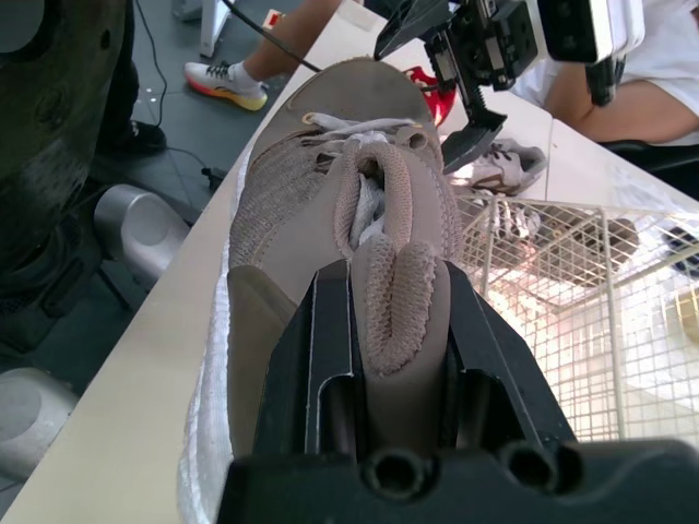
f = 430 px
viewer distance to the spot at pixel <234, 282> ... 113mm
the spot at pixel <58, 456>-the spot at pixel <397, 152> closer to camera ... the spot at pixel <397, 152>
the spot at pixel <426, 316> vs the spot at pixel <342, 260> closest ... the spot at pixel <426, 316>
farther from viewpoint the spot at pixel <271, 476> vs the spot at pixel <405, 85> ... the spot at pixel <405, 85>
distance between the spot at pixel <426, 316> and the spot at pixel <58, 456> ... 333mm
